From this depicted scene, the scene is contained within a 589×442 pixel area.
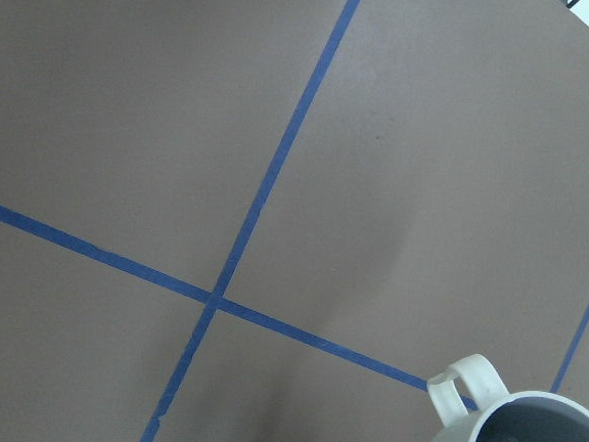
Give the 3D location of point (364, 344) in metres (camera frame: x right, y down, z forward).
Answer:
(0.064, 0.113, 0.435)

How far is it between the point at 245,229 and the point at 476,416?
0.221 meters

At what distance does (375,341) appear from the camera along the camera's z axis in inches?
17.29

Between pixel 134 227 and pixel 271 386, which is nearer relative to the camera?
pixel 134 227

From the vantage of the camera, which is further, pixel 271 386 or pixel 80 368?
pixel 271 386

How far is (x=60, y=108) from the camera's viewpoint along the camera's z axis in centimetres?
33.7

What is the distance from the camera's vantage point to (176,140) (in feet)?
1.198

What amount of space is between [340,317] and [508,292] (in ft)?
0.620

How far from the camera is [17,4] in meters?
0.323

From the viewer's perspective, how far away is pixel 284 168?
1.298 feet

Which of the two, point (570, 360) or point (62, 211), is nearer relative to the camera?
point (62, 211)

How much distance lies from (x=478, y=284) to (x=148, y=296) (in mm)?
313

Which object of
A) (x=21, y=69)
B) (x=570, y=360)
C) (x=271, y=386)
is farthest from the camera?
(x=570, y=360)

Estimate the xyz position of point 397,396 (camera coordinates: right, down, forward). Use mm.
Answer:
(98, 168, 452)

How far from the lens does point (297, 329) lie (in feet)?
1.352

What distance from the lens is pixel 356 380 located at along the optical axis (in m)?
0.436

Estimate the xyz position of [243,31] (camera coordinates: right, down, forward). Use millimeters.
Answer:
(-40, -148, 375)

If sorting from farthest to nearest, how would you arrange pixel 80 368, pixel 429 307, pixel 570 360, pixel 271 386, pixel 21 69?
pixel 570 360, pixel 429 307, pixel 271 386, pixel 80 368, pixel 21 69

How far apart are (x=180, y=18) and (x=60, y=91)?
0.335 ft

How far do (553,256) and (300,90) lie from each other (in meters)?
0.324

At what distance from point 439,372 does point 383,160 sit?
0.712 feet

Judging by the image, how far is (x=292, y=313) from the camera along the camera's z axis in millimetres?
409

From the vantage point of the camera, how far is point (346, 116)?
0.410 meters
